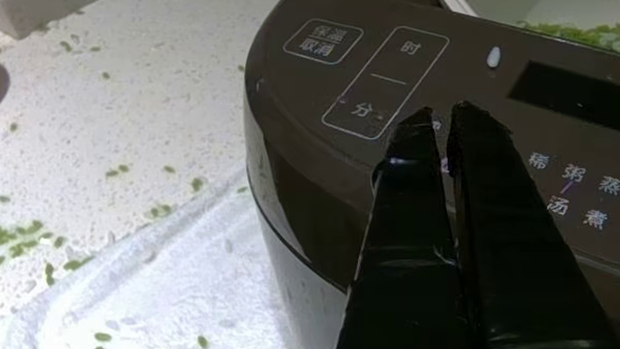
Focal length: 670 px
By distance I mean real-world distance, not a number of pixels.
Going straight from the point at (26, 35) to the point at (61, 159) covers 178 mm.
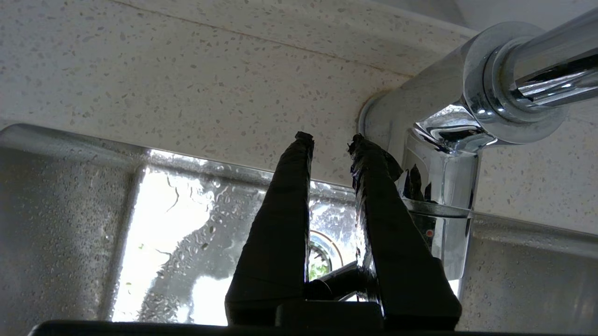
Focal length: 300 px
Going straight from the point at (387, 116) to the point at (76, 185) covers 296 mm.
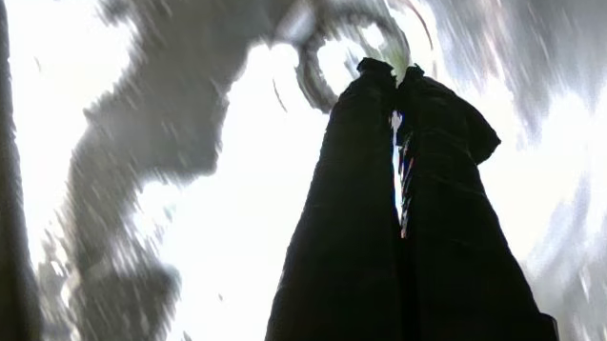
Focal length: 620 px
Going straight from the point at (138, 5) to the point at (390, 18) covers 178 mm.
